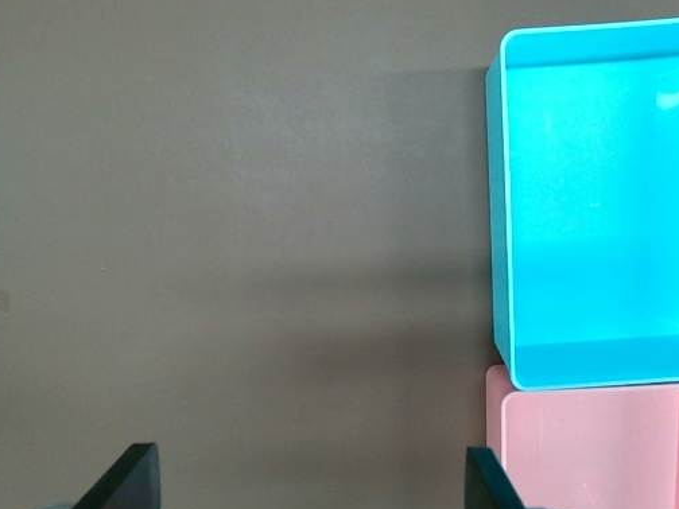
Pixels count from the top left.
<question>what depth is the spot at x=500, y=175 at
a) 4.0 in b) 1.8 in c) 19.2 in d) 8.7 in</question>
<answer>c) 19.2 in</answer>
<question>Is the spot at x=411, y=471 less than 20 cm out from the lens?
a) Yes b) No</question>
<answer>b) No</answer>
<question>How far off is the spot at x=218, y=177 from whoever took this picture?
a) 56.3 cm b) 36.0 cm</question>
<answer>a) 56.3 cm</answer>
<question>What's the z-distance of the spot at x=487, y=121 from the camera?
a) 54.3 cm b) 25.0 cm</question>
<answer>a) 54.3 cm</answer>
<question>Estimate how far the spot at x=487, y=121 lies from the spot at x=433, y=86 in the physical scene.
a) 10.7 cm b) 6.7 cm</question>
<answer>b) 6.7 cm</answer>
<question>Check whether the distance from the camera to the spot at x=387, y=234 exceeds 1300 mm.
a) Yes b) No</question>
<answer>b) No</answer>
